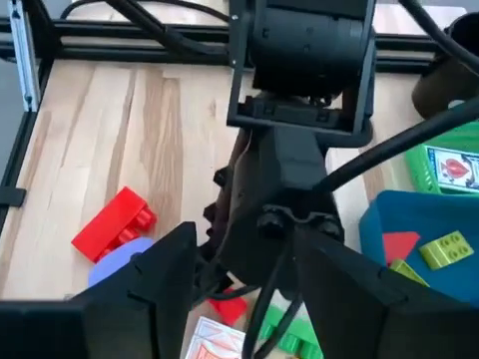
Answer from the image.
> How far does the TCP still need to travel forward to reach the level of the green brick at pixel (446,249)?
10.0 in.
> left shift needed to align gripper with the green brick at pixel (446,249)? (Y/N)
N.
